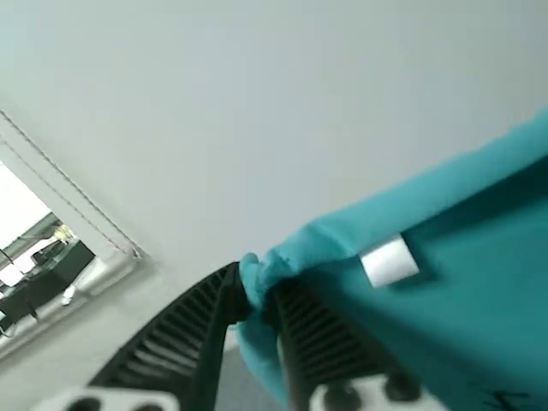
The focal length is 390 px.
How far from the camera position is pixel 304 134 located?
55.3cm

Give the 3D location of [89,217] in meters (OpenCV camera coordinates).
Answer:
(-0.289, 0.018, 0.614)

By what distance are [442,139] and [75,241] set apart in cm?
63.4

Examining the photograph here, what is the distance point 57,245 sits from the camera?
29.54 inches

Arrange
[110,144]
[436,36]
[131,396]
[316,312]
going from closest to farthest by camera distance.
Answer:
[131,396] → [316,312] → [436,36] → [110,144]

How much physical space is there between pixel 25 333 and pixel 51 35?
50.1 centimetres

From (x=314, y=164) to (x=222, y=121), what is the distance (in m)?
0.15

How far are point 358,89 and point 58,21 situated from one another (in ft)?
1.32

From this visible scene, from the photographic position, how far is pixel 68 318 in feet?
2.28

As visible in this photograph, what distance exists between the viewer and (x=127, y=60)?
51.9cm

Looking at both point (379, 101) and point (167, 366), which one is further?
point (379, 101)

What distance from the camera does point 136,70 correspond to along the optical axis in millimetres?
524

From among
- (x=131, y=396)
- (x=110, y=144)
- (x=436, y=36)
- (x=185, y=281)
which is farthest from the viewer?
(x=185, y=281)

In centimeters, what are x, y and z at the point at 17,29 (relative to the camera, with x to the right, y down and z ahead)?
(-33.5, -23.3, 50.6)

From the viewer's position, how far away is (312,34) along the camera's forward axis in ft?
1.62

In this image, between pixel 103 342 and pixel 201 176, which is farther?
pixel 103 342

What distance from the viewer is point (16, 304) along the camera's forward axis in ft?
2.26

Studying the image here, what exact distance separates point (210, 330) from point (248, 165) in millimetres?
486

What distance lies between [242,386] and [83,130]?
0.47m

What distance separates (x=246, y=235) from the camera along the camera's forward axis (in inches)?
24.53

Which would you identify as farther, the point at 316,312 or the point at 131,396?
the point at 316,312

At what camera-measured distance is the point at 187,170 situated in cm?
58.0

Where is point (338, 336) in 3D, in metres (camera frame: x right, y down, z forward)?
(0.016, 0.032, 0.094)
